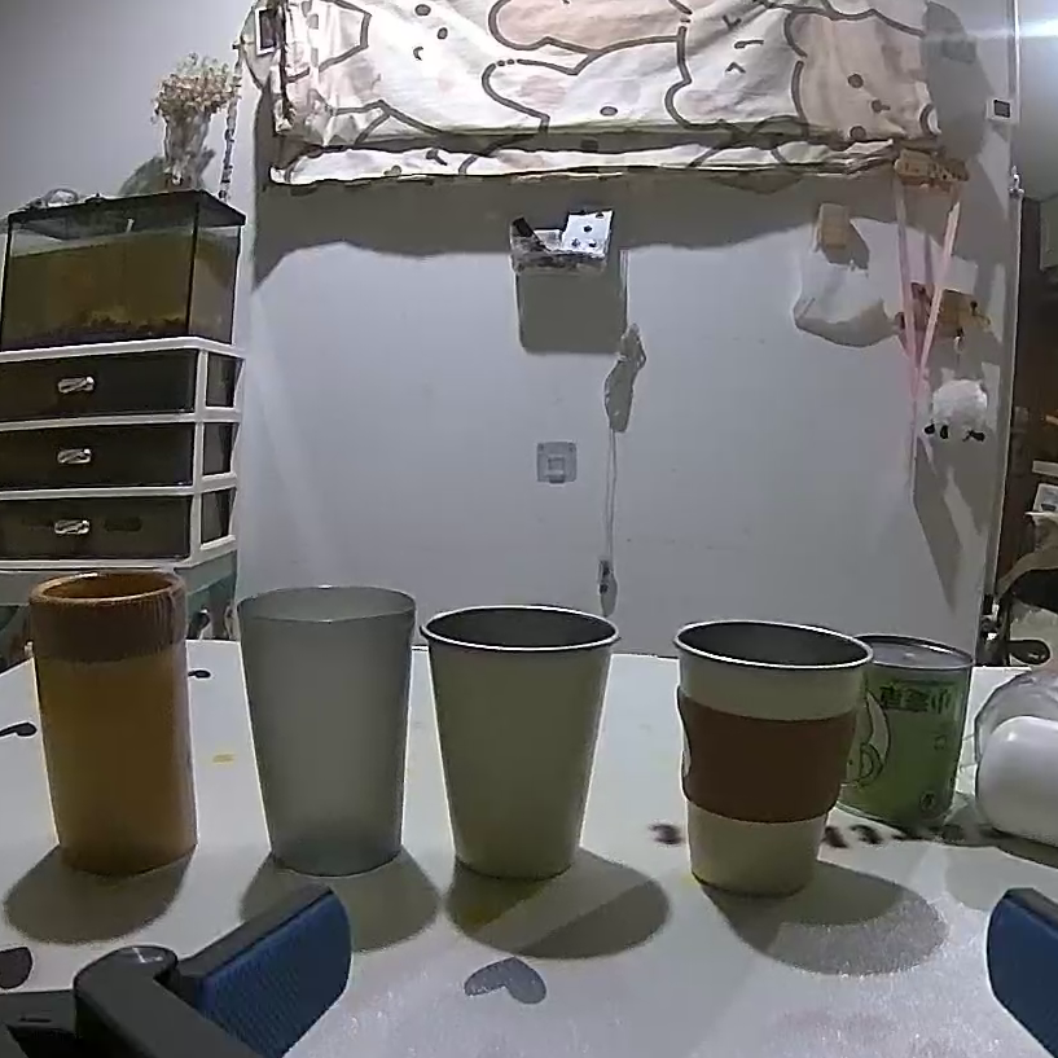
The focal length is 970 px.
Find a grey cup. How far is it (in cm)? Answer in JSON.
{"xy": [329, 731], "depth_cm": 36.7}
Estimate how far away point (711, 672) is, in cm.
36.9
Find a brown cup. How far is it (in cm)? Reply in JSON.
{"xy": [112, 720], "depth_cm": 34.3}
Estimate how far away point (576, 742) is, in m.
0.387
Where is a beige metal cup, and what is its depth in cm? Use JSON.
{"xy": [519, 743], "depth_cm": 37.4}
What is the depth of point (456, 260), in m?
1.222
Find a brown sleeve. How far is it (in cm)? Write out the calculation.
Position in the image: (769, 756)
Edges: (687, 754), (841, 771)
Apparent size = √((841 − 687)² + (771 − 754)²) = 155 px
Actual size ≈ 6.2 cm
Distance = focal length × actual size / apparent size = 970 × 6.2 / 155 = 38.8 cm
